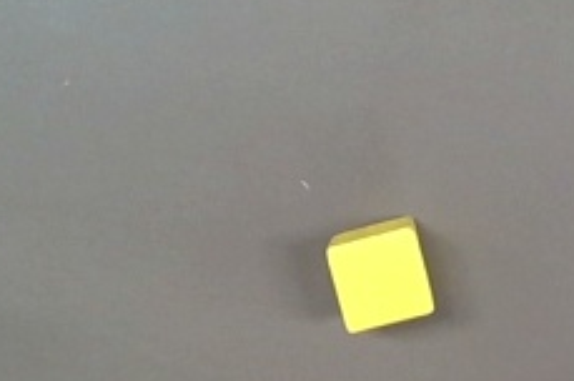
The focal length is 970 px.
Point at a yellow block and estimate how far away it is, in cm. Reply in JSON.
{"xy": [379, 279], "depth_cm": 52.7}
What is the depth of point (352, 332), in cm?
58.1
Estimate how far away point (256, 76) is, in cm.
55.9
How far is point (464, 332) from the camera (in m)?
0.580
